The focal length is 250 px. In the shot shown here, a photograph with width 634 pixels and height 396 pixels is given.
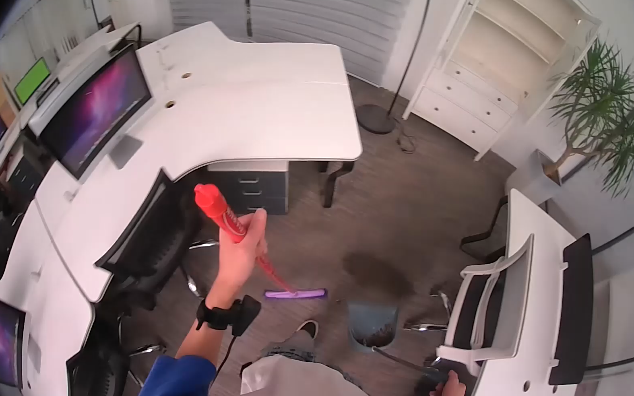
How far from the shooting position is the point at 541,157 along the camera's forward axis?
4.377ft

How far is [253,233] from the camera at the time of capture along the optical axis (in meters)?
0.31

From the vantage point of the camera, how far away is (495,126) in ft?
5.39

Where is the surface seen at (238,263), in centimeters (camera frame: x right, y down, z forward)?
(-10.1, 8.2, 29.9)

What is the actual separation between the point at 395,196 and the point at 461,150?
867 mm

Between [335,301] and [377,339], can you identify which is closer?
[377,339]

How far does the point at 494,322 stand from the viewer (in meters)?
0.70

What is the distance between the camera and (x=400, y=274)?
1.49 meters

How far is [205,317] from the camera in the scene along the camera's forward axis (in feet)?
0.95

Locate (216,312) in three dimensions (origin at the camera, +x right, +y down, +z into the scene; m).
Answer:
(-0.145, 0.161, 0.305)

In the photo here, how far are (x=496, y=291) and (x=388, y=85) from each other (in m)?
2.18

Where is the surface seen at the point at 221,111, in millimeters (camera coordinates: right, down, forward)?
(-447, -403, 1048)

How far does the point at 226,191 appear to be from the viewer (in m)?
1.51

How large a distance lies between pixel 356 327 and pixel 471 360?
56.9cm

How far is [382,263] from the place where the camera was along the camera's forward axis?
150.0 centimetres

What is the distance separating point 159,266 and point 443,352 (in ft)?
4.17

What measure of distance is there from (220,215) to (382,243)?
4.886 feet

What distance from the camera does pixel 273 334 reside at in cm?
127.0

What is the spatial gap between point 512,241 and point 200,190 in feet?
3.77
